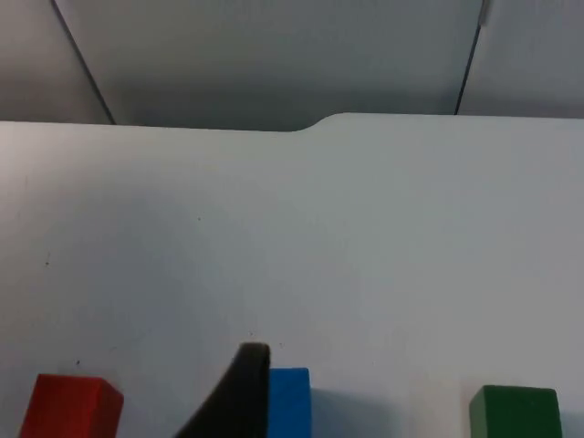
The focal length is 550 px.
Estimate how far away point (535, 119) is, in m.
0.576
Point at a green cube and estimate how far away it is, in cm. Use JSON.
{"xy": [516, 413], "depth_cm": 37.4}
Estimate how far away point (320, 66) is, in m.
0.583
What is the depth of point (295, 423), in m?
0.379
